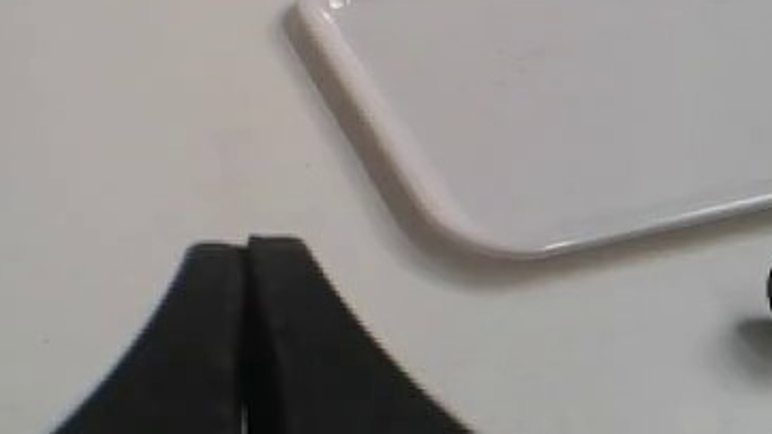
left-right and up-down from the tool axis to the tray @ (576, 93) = right by 13.4 cm, down by 8.0 cm
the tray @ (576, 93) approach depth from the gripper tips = 28.9 cm
